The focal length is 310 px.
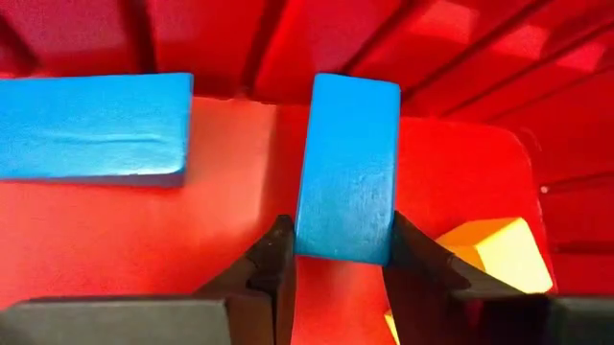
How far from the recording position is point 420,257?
0.074 metres

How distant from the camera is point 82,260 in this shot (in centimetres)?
9.9

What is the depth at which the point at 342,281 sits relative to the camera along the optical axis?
127mm

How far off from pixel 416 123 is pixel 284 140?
0.071 m

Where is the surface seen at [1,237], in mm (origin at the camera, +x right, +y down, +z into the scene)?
(-93, 19, 93)

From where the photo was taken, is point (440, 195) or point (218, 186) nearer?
point (218, 186)

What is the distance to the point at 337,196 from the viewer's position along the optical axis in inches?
3.66

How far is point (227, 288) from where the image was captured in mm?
59

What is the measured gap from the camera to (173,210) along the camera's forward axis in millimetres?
111

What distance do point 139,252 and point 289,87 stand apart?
0.080 m

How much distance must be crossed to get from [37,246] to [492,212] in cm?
19.2

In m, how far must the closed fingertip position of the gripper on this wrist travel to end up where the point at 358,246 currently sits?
0.019

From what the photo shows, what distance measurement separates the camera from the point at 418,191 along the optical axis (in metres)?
0.149

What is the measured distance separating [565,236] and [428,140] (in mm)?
90

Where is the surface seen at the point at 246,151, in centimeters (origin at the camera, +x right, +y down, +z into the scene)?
(-2.5, -0.9, 12.4)

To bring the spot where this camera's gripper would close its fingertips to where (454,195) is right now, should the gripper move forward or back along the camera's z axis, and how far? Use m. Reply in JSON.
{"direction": "forward", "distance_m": 0.047}

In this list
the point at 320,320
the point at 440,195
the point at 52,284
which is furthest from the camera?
the point at 440,195

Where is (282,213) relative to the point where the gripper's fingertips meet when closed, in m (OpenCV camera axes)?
(-0.021, -0.004, 0.014)

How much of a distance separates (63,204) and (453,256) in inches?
4.61

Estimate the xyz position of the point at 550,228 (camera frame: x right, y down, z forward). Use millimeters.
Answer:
(132, 29, 169)

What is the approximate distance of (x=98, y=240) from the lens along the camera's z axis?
101 millimetres

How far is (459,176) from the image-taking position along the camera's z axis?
15.9 cm

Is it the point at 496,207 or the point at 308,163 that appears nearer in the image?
the point at 308,163

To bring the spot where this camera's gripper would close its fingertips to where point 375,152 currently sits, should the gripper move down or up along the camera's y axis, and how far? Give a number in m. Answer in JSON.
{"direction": "up", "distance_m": 0.026}

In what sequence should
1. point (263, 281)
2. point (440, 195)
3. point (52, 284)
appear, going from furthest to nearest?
point (440, 195), point (52, 284), point (263, 281)

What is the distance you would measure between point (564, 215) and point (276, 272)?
172 mm

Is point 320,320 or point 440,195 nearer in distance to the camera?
point 320,320
